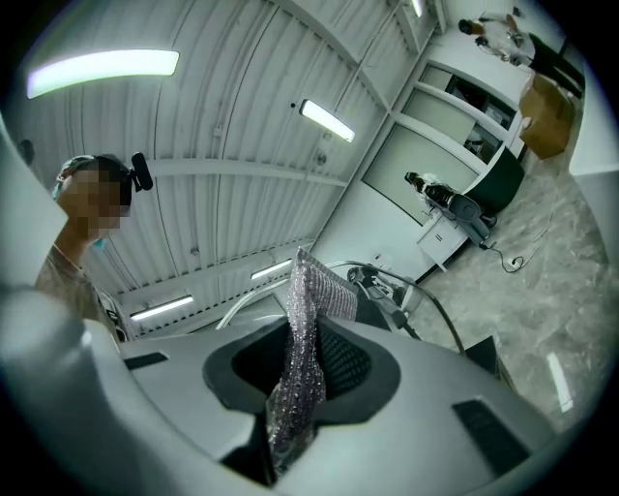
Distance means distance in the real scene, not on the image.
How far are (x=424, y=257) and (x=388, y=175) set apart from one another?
75.02 inches

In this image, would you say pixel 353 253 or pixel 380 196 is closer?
pixel 380 196

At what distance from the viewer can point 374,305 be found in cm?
60.3

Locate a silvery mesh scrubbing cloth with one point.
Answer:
(304, 368)

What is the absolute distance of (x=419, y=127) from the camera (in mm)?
2033

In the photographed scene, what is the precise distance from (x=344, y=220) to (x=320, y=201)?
80.5 cm

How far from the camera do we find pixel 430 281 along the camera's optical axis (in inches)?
86.45

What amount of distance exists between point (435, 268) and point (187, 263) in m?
4.65

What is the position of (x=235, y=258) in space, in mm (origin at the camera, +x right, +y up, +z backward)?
(-1492, -289, -2819)

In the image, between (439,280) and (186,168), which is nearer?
(186,168)

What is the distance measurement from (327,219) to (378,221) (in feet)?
4.35

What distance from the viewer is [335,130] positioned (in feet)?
5.61

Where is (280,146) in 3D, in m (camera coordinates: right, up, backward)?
(-0.384, 1.336, -1.771)

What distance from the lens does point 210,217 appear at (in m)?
1.82

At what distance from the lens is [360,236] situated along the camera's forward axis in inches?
137.47

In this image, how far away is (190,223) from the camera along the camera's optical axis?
1657mm

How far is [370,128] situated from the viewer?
251.2 cm

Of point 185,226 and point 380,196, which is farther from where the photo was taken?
point 380,196
